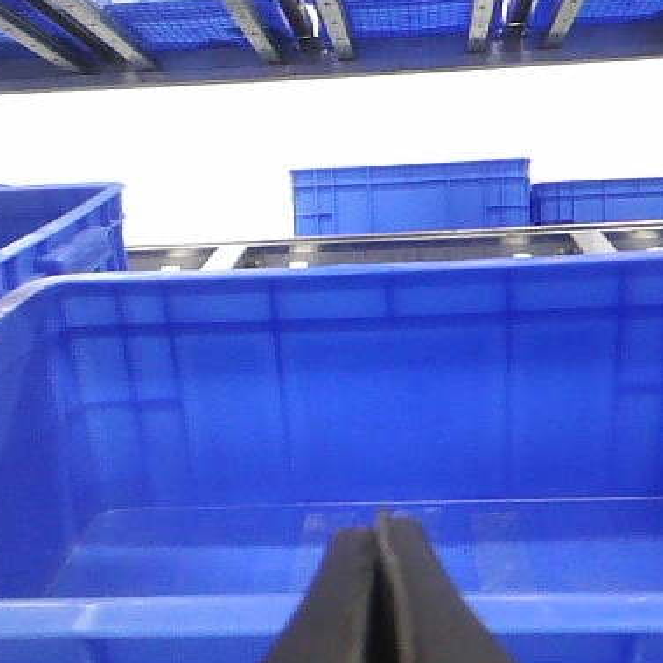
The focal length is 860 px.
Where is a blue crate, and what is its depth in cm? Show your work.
Position in the image: (483, 193)
Endpoints: (293, 204), (528, 192)
Span in pixels = √((528 − 293)² + (204 − 192)²) = 235 px
Actual span ≈ 41.9 cm
Depth = focal length × actual span / span in pixels = 860 × 41.9 / 235 = 153.3 cm
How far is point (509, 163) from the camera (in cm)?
152.1
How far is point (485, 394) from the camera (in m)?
0.524
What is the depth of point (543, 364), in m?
0.515
